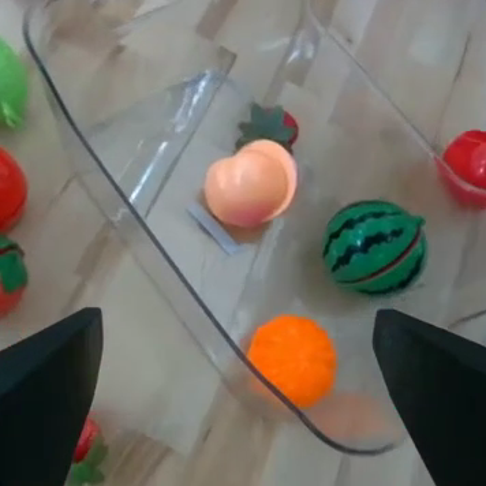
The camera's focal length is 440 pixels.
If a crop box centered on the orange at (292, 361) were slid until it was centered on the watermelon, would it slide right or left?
Right.
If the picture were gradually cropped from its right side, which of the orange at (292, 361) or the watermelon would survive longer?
The orange.
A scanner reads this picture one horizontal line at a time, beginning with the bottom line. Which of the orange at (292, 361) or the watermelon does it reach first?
The orange.
